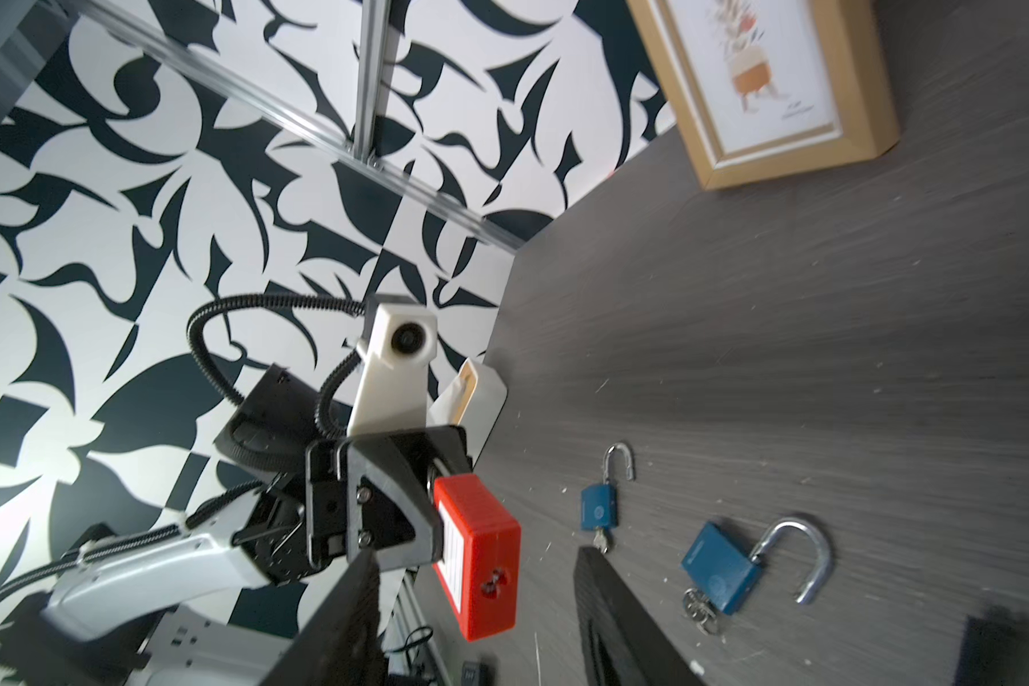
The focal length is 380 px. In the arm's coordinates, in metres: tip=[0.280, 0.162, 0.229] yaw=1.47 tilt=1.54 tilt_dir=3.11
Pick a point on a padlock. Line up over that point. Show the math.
Padlock: at (599, 508)
Where the gripper would land: below the picture
Error right in the picture ≈ -0.125 m
Error up in the picture ≈ 0.173 m
Picture right, in the arm's axes = (cos(yaw), sin(yaw)) = (cos(1.47), sin(1.47)) = (0.101, 0.995)
Picture up, in the arm's axes = (-sin(yaw), cos(yaw)) = (-0.995, 0.101)
Move = error right * picture right + error up * picture up = -0.125 * (0.101, 0.995) + 0.173 * (-0.995, 0.101) = (-0.185, -0.107) m
New position = tip + move = (0.280, 0.162) + (-0.185, -0.107) = (0.095, 0.055) m
Distance to move = sqrt((-0.185)^2 + (-0.107)^2) = 0.214 m
Lined up before the move (within 0.02 m)? 0.214 >= 0.02, so no
